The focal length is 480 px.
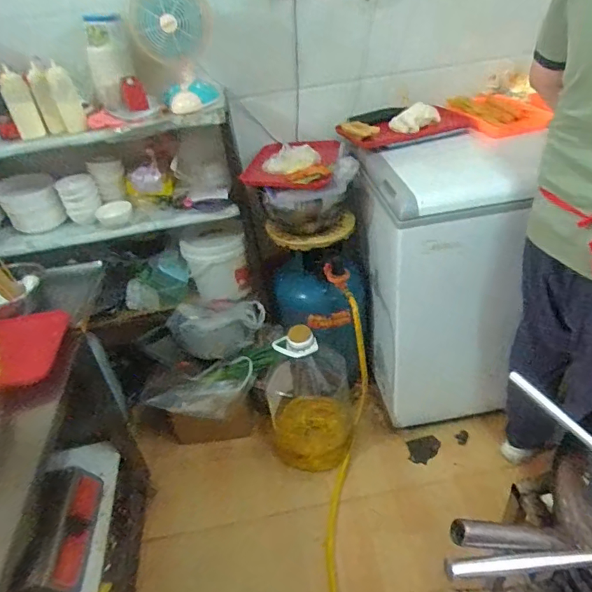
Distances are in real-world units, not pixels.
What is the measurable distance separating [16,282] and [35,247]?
126mm

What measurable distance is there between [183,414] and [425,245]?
0.967m

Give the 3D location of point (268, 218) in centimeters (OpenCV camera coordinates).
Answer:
(-8.1, -22.9, 141.9)

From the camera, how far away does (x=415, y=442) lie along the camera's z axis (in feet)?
5.338

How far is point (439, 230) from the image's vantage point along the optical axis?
1201 mm

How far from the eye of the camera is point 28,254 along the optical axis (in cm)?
147.5

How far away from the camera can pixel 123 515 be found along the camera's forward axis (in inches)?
49.92

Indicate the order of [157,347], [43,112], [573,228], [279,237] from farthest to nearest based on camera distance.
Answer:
[157,347]
[279,237]
[43,112]
[573,228]

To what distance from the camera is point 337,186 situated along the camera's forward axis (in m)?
1.399

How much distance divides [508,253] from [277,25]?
0.911 meters

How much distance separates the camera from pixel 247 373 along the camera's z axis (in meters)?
1.591

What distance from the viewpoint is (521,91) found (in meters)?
1.609

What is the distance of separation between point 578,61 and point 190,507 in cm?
156.7

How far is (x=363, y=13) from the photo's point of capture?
1399mm

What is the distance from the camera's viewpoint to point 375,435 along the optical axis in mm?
1678

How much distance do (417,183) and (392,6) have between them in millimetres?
600

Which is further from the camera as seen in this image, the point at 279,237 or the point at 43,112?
the point at 279,237

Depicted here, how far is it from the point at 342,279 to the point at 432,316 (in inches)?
11.72

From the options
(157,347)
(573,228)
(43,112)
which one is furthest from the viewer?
(157,347)

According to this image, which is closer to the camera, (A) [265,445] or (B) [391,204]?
(B) [391,204]

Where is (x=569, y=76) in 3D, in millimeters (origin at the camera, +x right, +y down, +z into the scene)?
(504, -406, 889)

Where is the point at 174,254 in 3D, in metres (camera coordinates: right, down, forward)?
(-0.406, -0.137, 1.605)

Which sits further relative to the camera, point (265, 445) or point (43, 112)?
point (265, 445)
